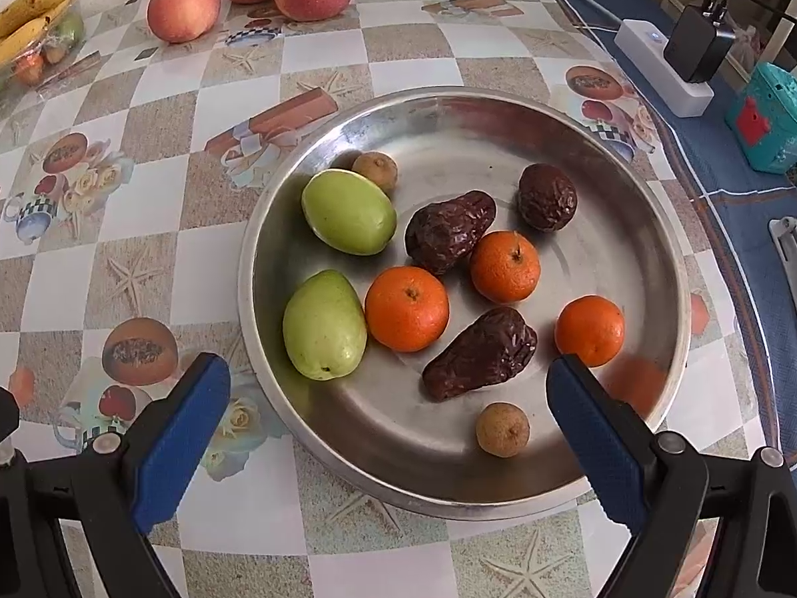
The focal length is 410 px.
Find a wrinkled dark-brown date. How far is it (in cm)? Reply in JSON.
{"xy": [492, 350], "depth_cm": 16.5}
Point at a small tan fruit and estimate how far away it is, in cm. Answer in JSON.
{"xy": [504, 428], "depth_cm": 15.5}
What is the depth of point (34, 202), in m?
0.235
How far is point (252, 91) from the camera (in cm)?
26.9
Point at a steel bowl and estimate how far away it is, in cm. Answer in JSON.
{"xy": [404, 446], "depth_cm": 16.7}
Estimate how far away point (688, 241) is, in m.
0.219
